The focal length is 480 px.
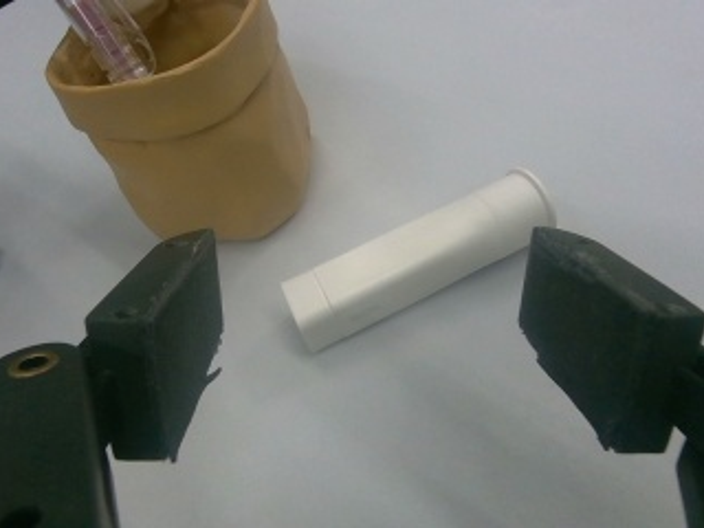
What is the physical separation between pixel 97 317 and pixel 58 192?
0.19 meters

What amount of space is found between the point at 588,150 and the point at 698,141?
1.55 inches

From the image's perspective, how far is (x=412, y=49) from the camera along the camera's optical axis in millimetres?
251

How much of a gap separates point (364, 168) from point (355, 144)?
1.7 centimetres

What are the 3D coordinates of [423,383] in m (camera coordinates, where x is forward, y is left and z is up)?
(0.146, -0.022, -0.036)

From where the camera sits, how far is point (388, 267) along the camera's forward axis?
0.15m

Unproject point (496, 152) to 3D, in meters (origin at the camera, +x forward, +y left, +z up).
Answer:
(0.198, -0.059, 0.046)

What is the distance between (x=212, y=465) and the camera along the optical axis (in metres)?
0.14

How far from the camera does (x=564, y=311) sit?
8.8 centimetres

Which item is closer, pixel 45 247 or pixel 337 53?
pixel 45 247

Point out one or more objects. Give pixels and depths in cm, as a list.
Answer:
- short white tube (416,258): 14.8 cm
- cup (203,144): 14.4 cm

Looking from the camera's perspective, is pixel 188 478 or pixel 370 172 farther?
pixel 370 172

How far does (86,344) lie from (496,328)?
119mm

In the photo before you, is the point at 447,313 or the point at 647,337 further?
the point at 447,313

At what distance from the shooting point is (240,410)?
0.15 m

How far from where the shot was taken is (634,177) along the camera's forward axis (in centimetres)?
18.1

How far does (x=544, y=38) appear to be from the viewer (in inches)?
9.41

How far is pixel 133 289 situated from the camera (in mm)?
76
